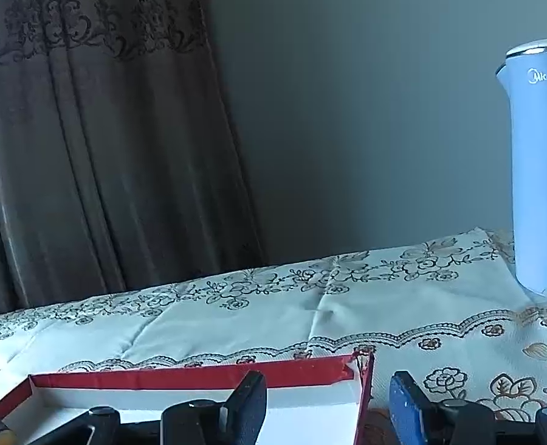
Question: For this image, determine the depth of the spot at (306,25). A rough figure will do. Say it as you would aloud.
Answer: One hundred fifteen centimetres

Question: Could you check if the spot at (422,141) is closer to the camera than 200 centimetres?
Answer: Yes

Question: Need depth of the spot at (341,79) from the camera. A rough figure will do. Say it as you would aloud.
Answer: One hundred fourteen centimetres

